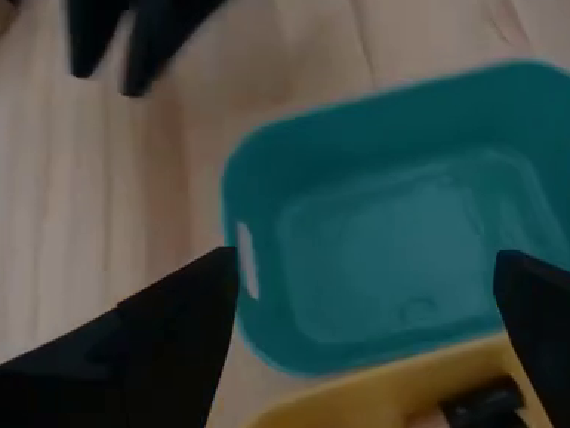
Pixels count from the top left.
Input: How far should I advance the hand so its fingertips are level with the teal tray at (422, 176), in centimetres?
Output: 13.5
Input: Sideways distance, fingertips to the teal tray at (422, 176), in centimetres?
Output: right by 4.1
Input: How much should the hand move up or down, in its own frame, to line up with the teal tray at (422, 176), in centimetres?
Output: down by 2.3
